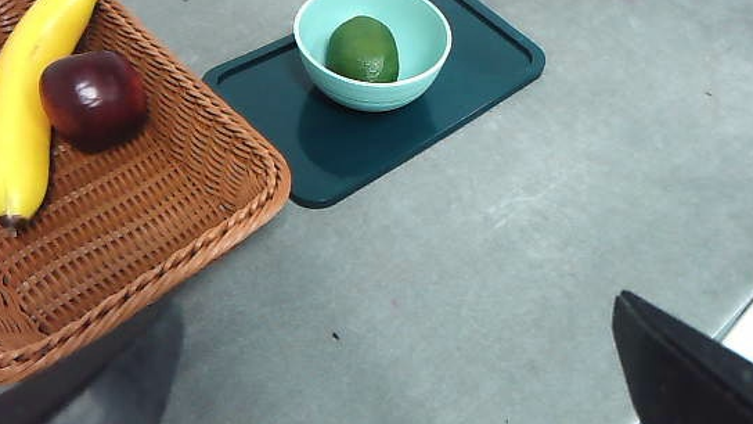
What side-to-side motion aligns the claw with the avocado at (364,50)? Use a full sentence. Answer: Relative to the jaws, the side-to-side position of the avocado at (364,50) is 2.9 centimetres to the left.
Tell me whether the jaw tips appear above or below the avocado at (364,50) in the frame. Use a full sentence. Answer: In the frame, the jaw tips are below the avocado at (364,50).
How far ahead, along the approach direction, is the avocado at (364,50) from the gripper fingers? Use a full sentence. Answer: Only counting the approach direction, the avocado at (364,50) is forward of the fingertip plane by 37.7 centimetres.
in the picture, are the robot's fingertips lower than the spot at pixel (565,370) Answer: No.
